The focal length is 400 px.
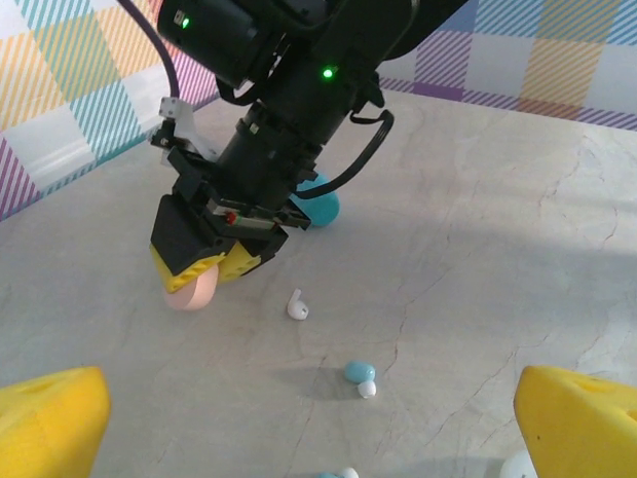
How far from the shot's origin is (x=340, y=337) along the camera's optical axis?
316mm

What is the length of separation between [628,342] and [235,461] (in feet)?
0.949

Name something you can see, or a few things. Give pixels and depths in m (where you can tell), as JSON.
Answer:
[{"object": "white earbud", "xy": [297, 306], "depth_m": 0.330}, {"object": "blue earbud", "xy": [357, 371], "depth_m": 0.282}, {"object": "teal case", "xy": [316, 206]}, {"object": "counter", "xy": [499, 247], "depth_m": 0.379}]

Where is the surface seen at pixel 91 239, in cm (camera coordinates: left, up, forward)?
(24.5, 0.0, 42.7)

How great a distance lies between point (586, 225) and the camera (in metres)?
0.394

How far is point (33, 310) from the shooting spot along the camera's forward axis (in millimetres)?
356

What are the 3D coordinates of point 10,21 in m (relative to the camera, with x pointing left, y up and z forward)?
(0.348, 0.247, 0.444)

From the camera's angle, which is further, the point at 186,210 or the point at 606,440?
the point at 186,210

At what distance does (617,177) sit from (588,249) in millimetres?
138

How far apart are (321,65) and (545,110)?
55.4cm

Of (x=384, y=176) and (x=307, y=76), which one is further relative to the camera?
(x=384, y=176)

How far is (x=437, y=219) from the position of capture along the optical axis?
41.5 centimetres

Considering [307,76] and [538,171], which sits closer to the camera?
[307,76]

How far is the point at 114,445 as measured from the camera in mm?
264

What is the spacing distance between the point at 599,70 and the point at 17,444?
0.726 meters

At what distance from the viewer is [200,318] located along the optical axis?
0.339m

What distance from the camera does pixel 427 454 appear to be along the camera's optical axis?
0.816 feet

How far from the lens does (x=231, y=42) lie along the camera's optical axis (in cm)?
22.6
